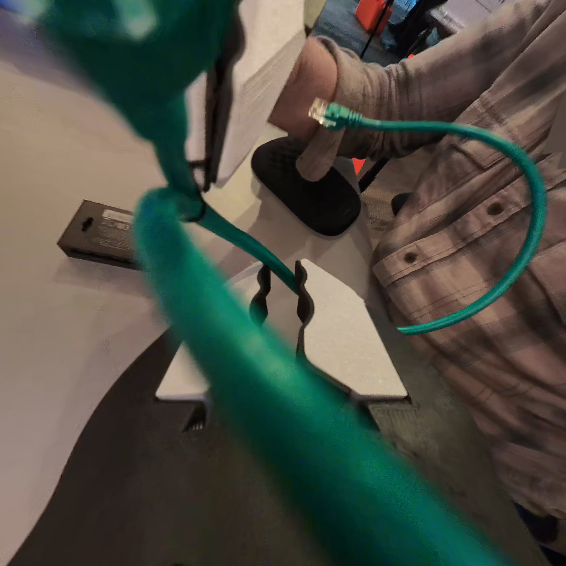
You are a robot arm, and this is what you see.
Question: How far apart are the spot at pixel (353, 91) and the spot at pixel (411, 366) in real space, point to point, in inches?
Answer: 12.3in

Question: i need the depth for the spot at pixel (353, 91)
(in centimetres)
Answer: 26.7cm

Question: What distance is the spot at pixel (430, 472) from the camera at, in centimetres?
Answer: 4.6cm

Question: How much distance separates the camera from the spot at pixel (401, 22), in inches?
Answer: 133.4in

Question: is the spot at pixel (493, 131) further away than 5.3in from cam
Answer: yes

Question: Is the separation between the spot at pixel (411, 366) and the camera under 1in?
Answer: no

